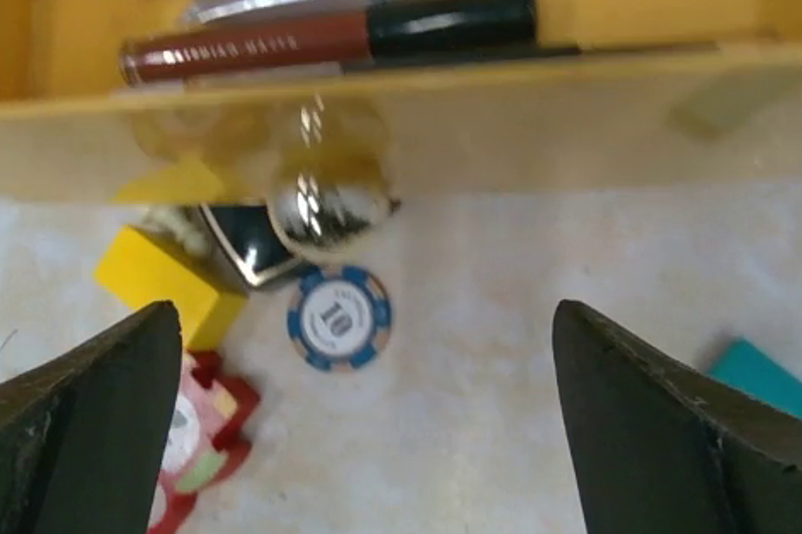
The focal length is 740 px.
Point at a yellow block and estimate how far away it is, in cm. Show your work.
Pixel: (143, 274)
Edge pixels: (106, 255), (227, 331)
Size in the image = √((227 − 106)² + (331 − 255)²) = 143 px
Physical size ≈ 5.4 cm
Depth = focal length × physical size ÷ size in the image = 740 × 5.4 ÷ 143 = 27.9 cm
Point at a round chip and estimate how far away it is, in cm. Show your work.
Pixel: (339, 317)
Edge pixels: (340, 267), (340, 371)
Size in the image = 371 − 267 = 104 px
Physical size ≈ 3.8 cm
Depth = focal length × physical size ÷ size in the image = 740 × 3.8 ÷ 104 = 27.0 cm
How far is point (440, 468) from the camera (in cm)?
25.8
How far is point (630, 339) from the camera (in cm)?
12.1
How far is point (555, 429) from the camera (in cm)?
25.1
